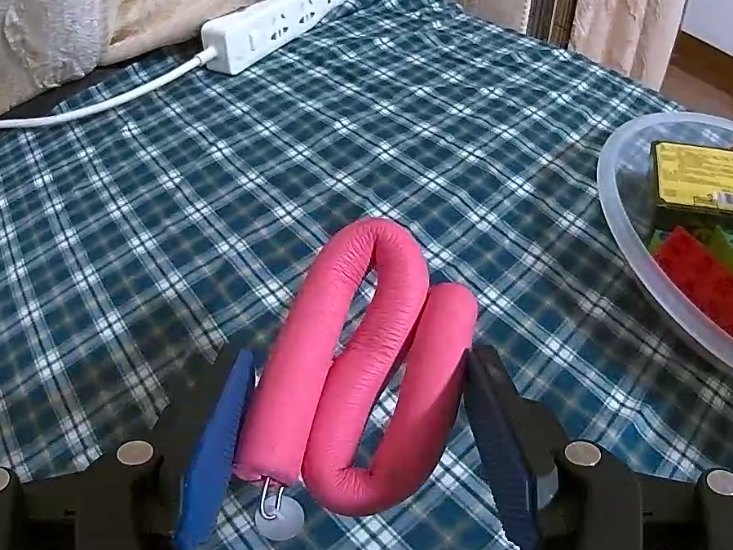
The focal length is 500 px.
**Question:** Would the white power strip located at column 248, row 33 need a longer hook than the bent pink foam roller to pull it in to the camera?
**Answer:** yes

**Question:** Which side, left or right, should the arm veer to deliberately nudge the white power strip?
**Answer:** left

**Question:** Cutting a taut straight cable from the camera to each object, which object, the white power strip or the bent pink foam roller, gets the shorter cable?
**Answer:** the bent pink foam roller

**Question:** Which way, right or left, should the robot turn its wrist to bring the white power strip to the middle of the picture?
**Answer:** left

